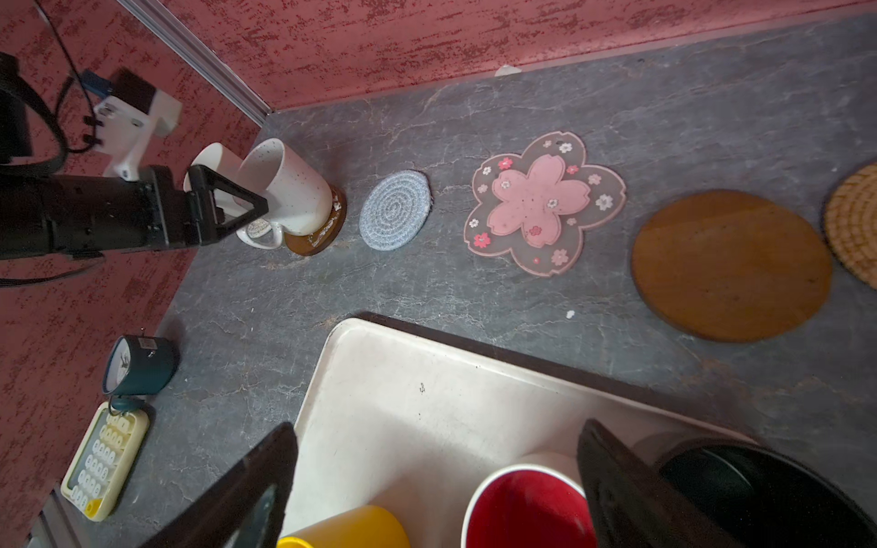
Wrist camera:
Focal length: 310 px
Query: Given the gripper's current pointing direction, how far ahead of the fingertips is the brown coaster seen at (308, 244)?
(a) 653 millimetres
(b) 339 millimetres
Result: (b)
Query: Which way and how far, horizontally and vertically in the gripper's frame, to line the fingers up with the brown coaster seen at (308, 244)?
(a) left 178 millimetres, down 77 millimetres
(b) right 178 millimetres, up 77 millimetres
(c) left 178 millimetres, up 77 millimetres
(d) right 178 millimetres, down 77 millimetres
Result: (a)
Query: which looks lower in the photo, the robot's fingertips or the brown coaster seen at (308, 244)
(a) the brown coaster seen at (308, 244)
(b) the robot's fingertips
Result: (b)
